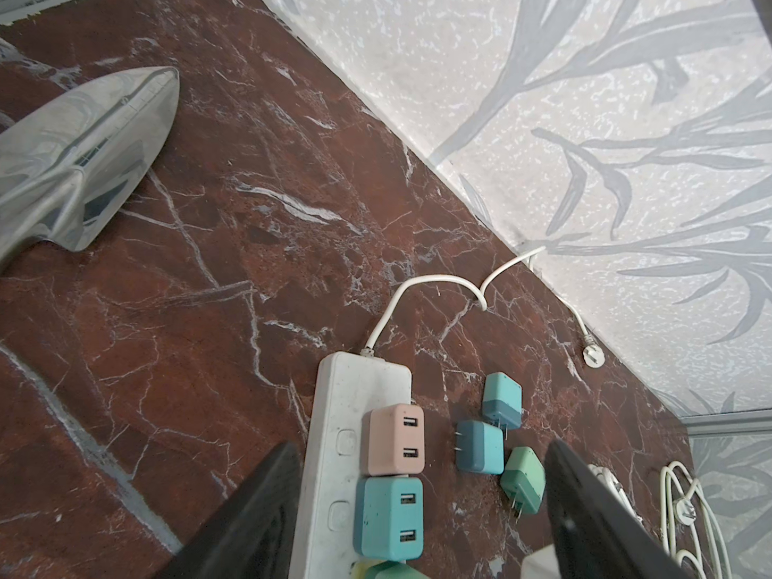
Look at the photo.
- claw alignment to the metal trowel @ x=64, y=162: Left 225 millimetres / up 36 millimetres
- fingers to the metal trowel @ x=64, y=162 forward along the approach axis: 163 millimetres
